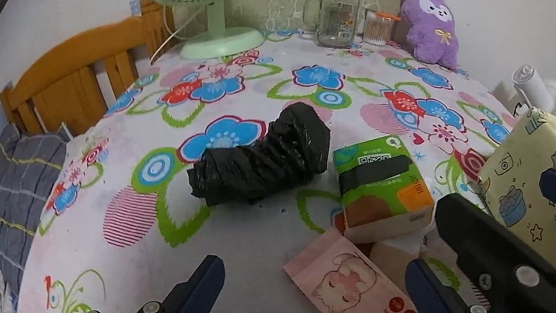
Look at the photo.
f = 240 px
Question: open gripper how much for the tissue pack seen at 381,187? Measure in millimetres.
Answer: 54 millimetres

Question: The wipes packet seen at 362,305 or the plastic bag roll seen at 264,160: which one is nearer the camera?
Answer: The wipes packet

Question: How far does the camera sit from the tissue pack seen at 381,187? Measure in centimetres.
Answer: 14.4 centimetres

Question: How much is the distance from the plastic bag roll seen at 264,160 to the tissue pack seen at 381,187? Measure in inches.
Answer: 3.1 inches

